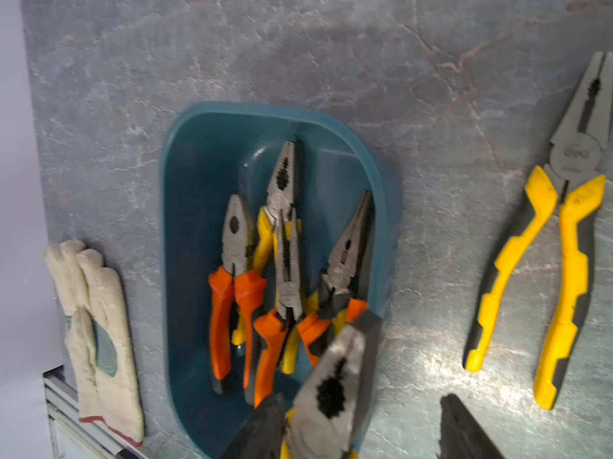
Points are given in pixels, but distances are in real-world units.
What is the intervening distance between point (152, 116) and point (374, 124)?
0.764 ft

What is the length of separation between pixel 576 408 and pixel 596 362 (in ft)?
0.100

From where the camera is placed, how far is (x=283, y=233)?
23.4 cm

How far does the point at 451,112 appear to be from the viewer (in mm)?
176

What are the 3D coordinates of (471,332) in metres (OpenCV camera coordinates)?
(0.101, 0.059, 0.172)

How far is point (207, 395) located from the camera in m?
0.282

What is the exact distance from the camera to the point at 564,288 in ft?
0.465

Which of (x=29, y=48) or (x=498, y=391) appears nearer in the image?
(x=498, y=391)

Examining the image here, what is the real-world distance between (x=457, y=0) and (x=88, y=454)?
28.54 inches

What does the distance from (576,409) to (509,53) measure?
0.643 ft

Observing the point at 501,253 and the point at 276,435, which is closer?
the point at 276,435

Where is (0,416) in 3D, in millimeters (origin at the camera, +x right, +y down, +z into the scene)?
(-467, 274, 563)

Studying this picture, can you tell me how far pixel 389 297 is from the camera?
0.705ft

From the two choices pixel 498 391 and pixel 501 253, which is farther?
pixel 498 391

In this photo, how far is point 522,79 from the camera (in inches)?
6.04

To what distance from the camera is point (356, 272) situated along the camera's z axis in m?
0.214

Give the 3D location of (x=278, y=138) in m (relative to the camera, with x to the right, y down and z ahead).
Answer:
(-0.018, -0.064, 0.243)

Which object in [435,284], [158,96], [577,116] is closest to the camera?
[577,116]

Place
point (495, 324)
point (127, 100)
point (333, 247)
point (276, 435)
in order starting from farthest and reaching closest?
point (127, 100), point (333, 247), point (495, 324), point (276, 435)

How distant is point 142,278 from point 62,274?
0.145 m

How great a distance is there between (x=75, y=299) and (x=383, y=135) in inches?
18.01

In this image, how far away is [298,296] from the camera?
22.8 cm

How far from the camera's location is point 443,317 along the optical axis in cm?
19.5
